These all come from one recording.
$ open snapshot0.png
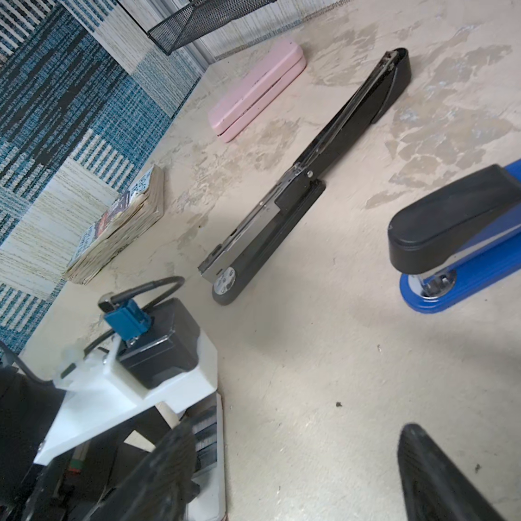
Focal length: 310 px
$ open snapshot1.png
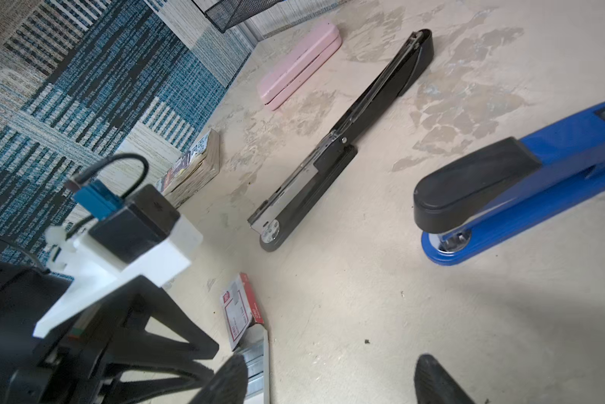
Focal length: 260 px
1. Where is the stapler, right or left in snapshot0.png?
Right
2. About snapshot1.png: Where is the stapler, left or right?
Right
